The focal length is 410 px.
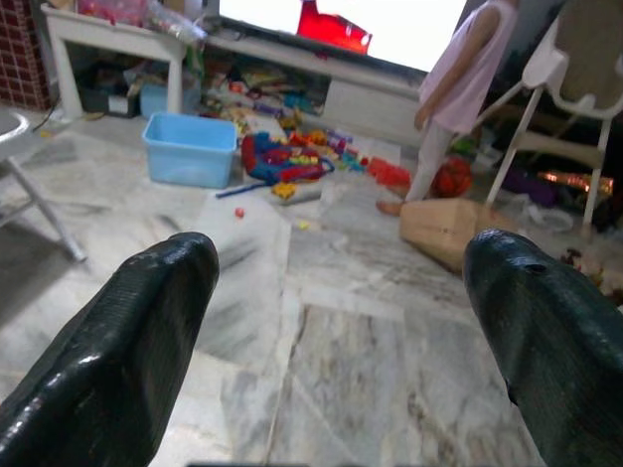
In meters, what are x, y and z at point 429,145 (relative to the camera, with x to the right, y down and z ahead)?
(0.453, -0.338, 1.554)

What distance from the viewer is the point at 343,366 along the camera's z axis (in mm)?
1057

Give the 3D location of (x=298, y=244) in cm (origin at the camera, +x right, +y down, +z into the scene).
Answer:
(-4.5, 3.9, 138.7)

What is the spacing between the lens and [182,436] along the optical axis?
0.848 m

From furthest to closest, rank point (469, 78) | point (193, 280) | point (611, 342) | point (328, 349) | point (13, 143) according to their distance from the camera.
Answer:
point (469, 78) > point (328, 349) > point (13, 143) > point (193, 280) > point (611, 342)

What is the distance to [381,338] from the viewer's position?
115.1cm

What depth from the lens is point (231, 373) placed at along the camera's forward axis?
3.205ft

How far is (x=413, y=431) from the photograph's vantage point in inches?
37.85

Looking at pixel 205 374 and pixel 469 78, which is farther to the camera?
pixel 469 78

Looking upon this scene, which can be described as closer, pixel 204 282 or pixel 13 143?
pixel 204 282

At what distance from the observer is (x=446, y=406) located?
1.029 meters

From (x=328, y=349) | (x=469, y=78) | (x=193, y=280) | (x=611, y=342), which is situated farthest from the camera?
(x=469, y=78)

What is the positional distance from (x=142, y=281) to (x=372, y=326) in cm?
115.8

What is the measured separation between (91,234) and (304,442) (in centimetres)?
86.0

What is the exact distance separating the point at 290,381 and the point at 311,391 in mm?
57

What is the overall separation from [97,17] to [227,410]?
1459mm

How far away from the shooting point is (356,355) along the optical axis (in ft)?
3.583

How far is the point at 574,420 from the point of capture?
0.209 ft

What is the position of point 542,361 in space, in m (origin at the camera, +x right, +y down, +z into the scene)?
(0.040, 0.022, 0.071)

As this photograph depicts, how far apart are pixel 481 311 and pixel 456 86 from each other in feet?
4.885

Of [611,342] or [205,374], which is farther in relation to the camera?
[205,374]

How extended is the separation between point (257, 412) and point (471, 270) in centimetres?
92.4

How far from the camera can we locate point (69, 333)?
0.061m
